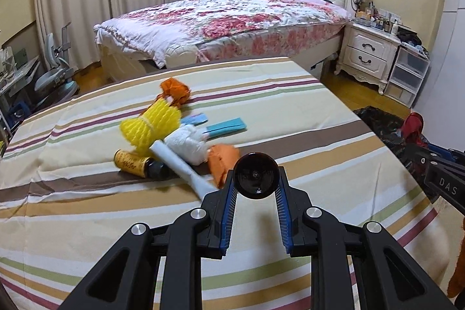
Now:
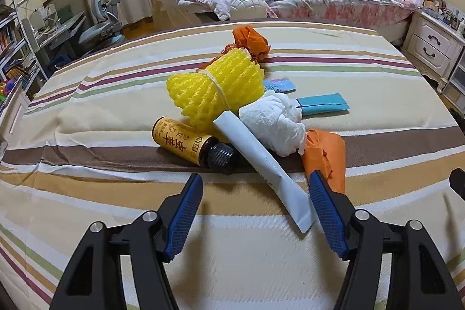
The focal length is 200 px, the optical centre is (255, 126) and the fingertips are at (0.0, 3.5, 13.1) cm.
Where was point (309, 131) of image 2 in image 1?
[212, 146]
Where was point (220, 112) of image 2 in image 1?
[153, 141]
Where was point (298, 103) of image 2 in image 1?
[207, 130]
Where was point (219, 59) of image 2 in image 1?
[151, 107]
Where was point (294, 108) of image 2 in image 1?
[200, 133]
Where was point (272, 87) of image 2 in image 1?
[190, 121]
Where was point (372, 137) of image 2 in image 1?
[265, 143]
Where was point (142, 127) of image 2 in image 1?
[106, 159]
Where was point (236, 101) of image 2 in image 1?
[162, 133]
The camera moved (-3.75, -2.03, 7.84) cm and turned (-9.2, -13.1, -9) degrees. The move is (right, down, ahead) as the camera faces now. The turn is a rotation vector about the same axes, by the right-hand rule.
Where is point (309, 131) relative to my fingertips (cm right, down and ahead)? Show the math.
Same point in image 1: (212, 146)
Lens distortion: small
Corrected for the turn = (212, 146) rotated by (9.2, 13.1, 9) degrees = (258, 110)
Parallax in x = 258 - 309 = -51 px
Pixels from centre = 258 - 255 = 3 px
Depth = (focal length · move right - pixels from centre · move ahead) / parallax = (200 · (-3.75) - 3 · 7.84) / (-51) = (-750 - 23.52) / (-51) = -773.52 / (-51) = 15.2 cm
Right of the camera ≈ 4.3 cm
Down from the camera ≈ 0.4 cm
Offset = (right, down, depth) - fingertips = (4.3, 0.4, 15.2) - (0.0, 3.5, 13.1) = (4.3, -3.1, 2.1) cm
If I closed now, would that point be between the fingertips? no
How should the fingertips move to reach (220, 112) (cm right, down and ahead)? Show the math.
Same point in image 1: (153, 141)
Lens distortion: too large to triangulate
Depth by eye ≈ 13.7 cm
Right of the camera = (x - centre x) · depth / focal length = (220 - 255) · 13.7 / 200 = -2.4 cm
Down from the camera = (y - centre y) · depth / focal length = (112 - 126) · 13.7 / 200 = -1.0 cm
Offset = (right, down, depth) - fingertips = (-2.4, -1.0, 13.7) - (0.0, 3.5, 13.1) = (-2.4, -4.5, 0.6) cm
If I closed now, would that point be between the fingertips? no
